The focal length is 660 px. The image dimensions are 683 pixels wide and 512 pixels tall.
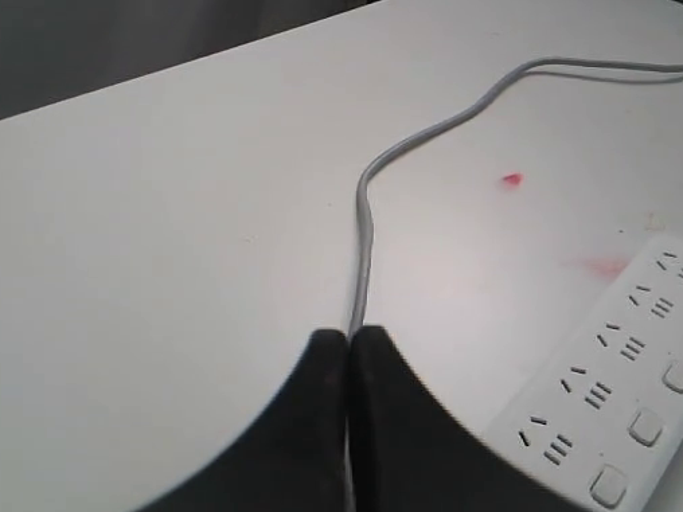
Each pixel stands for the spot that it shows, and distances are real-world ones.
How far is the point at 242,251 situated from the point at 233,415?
0.125 metres

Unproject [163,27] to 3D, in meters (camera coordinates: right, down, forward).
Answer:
(-0.315, -0.405, 1.161)

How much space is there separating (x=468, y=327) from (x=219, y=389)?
15.1 centimetres

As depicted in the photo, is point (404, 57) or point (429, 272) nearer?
point (429, 272)

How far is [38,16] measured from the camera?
99.0 centimetres

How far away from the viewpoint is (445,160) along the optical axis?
52.8cm

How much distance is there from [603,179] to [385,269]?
217mm

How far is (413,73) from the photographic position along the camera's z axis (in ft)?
2.077

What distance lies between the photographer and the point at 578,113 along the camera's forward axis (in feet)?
1.970

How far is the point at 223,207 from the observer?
47.5 centimetres

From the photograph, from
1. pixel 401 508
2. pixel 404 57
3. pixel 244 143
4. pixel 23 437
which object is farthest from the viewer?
pixel 404 57

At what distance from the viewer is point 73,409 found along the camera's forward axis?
35.0cm

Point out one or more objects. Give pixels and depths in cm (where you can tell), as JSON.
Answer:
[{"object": "power strip", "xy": [650, 375], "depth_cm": 33.9}, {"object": "cord", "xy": [366, 222]}]

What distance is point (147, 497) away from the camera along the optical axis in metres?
0.319

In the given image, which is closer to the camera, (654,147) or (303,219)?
(303,219)

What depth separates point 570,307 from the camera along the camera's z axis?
423 mm

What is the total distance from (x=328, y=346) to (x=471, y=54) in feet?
2.026

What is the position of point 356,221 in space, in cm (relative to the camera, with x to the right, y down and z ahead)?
(1.1, -2.5, 46.8)
